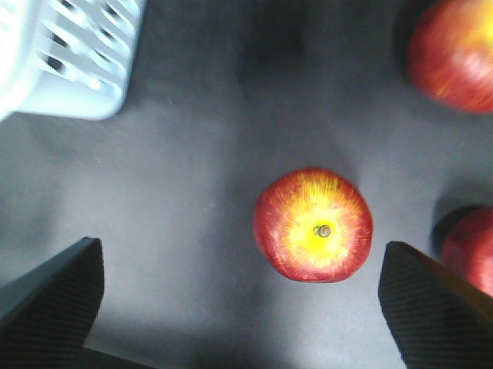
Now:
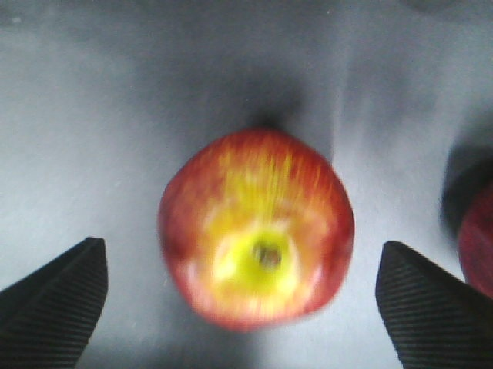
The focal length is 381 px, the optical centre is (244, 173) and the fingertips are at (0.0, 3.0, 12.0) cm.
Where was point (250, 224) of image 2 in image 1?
[314, 211]
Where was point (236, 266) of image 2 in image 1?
[304, 234]
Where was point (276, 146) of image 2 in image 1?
[329, 173]
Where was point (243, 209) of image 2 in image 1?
[311, 201]
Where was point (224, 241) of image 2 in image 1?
[299, 218]
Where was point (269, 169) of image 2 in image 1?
[326, 183]
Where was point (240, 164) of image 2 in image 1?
[310, 179]
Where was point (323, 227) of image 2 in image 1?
[355, 218]
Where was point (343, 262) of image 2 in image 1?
[366, 241]
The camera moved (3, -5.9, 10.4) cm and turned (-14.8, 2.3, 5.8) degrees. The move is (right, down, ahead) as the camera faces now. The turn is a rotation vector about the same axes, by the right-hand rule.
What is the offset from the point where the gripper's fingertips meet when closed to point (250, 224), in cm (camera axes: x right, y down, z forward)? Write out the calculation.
Same point in image 1: (314, 211)
Lens distortion: small
Corrected for the turn = (314, 211) rotated by (14.8, -2.3, -5.8) degrees = (297, 106)
Parallax in y = 106 - 224 = -118 px
Pixels from centre = 106 - 173 = -67 px
Depth = (focal length * move down - pixels from centre * move ahead) / parallax = (381 * (-5.9) - (-67) * 10.4) / (-118) = (-2247.9 - (-696.8)) / (-118) = -1551.1 / (-118) = 13.1 cm
Right of the camera = (x - centre x) * depth / focal length = (250 - 244) * 13.1 / 381 = 0.2 cm
Down from the camera = (y - centre y) * depth / focal length = (224 - 173) * 13.1 / 381 = 1.8 cm
Offset = (right, down, depth) - fingertips = (0.2, 1.8, 13.1) - (0.0, 3.0, 12.0) = (0.2, -1.2, 1.1) cm
Would closing now pinch that exact spot? maybe
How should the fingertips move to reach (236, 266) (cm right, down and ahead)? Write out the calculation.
Same point in image 1: (304, 234)
Lens distortion: small
Corrected for the turn = (304, 234) rotated by (14.8, -2.3, -5.8) degrees = (289, 129)
Parallax in y = 129 - 266 = -137 px
Pixels from centre = 129 - 173 = -44 px
Depth = (focal length * move down - pixels from centre * move ahead) / parallax = (381 * (-5.9) - (-44) * 10.4) / (-137) = (-2247.9 - (-457.6)) / (-137) = -1790.3 / (-137) = 13.1 cm
Right of the camera = (x - centre x) * depth / focal length = (236 - 244) * 13.1 / 381 = -0.3 cm
Down from the camera = (y - centre y) * depth / focal length = (266 - 173) * 13.1 / 381 = 3.2 cm
Offset = (right, down, depth) - fingertips = (-0.3, 3.2, 13.1) - (0.0, 3.0, 12.0) = (-0.3, 0.2, 1.1) cm
Would closing now pinch that exact spot? maybe
